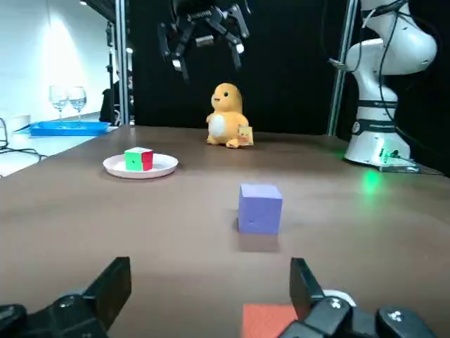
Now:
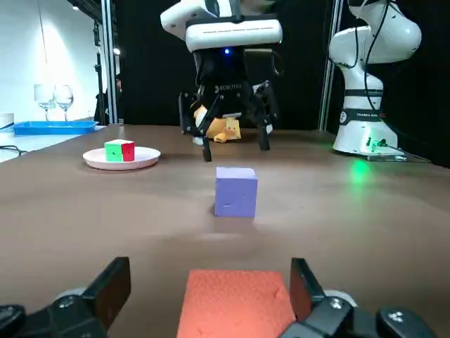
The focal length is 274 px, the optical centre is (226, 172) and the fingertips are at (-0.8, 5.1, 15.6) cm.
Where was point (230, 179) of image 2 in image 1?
[256, 198]
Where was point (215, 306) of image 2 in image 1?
out of view
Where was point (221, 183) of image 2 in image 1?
[246, 201]
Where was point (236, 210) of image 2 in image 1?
[260, 227]
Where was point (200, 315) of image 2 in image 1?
out of view
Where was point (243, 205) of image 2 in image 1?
[267, 223]
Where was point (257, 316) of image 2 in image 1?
out of view
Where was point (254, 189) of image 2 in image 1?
[278, 208]
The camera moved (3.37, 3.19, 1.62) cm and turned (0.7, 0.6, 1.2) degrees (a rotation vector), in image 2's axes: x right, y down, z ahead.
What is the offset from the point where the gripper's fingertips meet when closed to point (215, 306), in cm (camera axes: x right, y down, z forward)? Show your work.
Same point in image 1: out of view, so can't triangulate
Estimated depth ≈ 14.9 cm
Right of the camera = (x - centre x) * depth / focal length = (215 - 226) * 14.9 / 274 = -0.6 cm
Down from the camera = (y - centre y) * depth / focal length = (306 - 172) * 14.9 / 274 = 7.3 cm
From the fingertips = (right, down, depth) - fingertips = (-0.6, 7.3, 14.9) - (-0.8, 5.1, 15.6) = (0.2, 2.2, -0.7) cm
Would closing now pinch that exact spot? no
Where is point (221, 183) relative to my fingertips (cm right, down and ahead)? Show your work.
Same point in image 1: (246, 201)
Lens distortion: small
With the camera's turn undone = (246, 201) rotated by (-0.7, -0.6, -1.2) degrees = (244, 204)
Shift in x = 244 - 221 = 23 px
Pixels from centre = 244 - 226 = 18 px
Depth = (focal length * move right - pixels from centre * move ahead) / shift = (274 * 3.37 - 18 * 1.62) / 23 = (923.38 - 29.16) / 23 = 894.22 / 23 = 38.9 cm
Right of the camera = (x - centre x) * depth / focal length = (221 - 226) * 38.9 / 274 = -0.7 cm
Down from the camera = (y - centre y) * depth / focal length = (183 - 172) * 38.9 / 274 = 1.6 cm
From the fingertips = (right, down, depth) - fingertips = (-0.7, 1.6, 38.9) - (-0.8, 5.1, 15.6) = (0.1, -3.5, 23.3) cm
Would closing now pinch that exact spot? no
